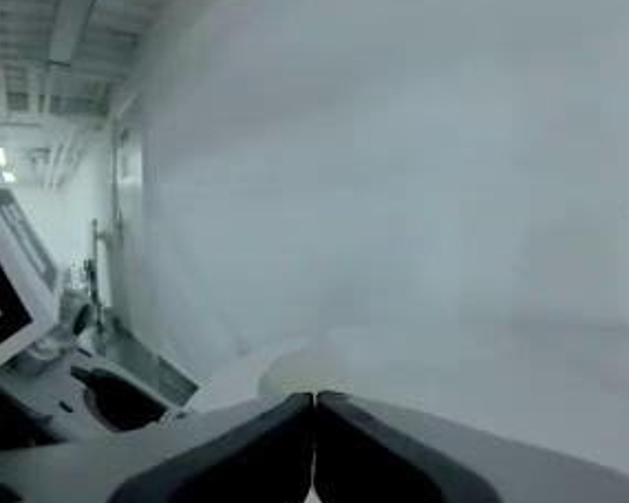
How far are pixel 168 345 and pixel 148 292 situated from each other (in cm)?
46.6

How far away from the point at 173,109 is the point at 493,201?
1.894 m

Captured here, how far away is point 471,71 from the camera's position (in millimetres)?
630

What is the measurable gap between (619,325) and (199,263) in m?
1.644

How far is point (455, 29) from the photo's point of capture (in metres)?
0.639

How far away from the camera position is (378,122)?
0.824 m

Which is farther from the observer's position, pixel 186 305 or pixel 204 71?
pixel 186 305

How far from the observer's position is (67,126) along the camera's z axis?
137.47 inches

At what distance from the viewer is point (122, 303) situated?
311.1cm

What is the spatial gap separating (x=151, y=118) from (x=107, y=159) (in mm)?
1473

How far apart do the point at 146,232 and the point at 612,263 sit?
253.9 cm

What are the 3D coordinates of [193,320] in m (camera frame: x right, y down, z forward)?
(-0.668, 0.390, 1.786)

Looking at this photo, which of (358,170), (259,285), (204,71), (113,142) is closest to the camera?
(358,170)

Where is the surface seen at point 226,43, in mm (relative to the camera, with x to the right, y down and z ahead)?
(-427, -980, 1376)

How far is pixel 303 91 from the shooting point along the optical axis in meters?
1.022

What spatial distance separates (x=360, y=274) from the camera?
90.9 centimetres

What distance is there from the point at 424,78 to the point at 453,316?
56.7 cm

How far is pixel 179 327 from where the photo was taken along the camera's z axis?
194.7cm

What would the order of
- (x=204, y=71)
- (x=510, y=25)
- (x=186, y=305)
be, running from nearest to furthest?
(x=510, y=25), (x=204, y=71), (x=186, y=305)

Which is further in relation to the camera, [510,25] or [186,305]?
[186,305]

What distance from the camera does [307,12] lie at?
977 mm

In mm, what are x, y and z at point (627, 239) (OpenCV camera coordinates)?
(544, -8, 450)

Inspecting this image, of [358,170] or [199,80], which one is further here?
[199,80]
